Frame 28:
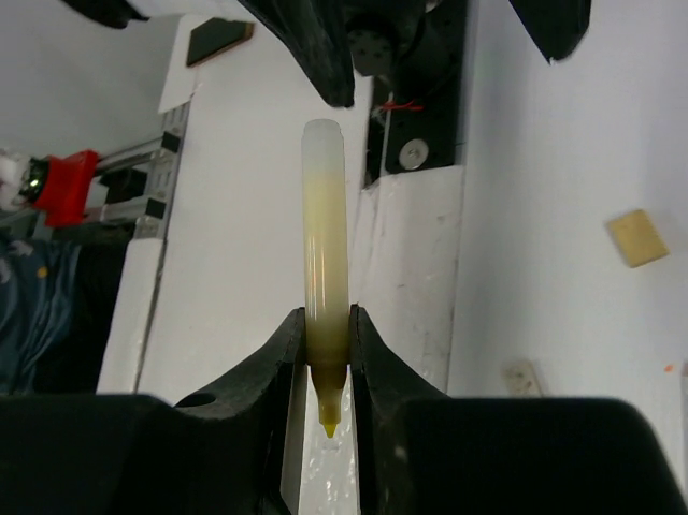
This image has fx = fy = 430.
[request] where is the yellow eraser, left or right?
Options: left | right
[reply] right
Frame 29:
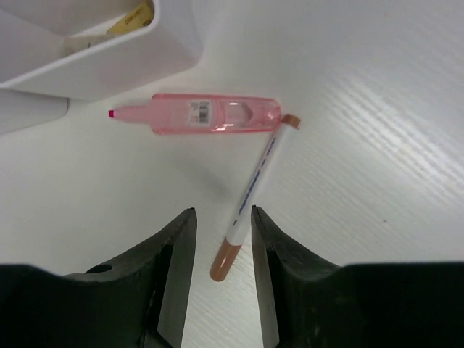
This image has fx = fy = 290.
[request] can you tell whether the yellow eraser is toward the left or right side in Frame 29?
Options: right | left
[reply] left
